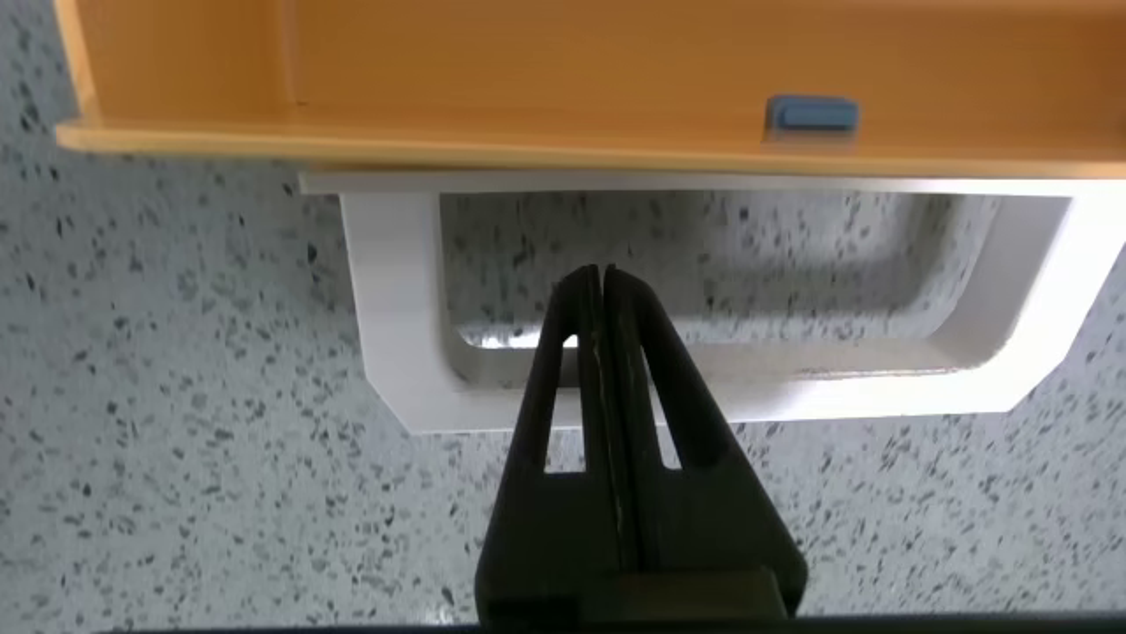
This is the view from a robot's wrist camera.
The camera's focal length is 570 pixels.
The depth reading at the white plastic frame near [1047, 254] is one hundred eleven millimetres.
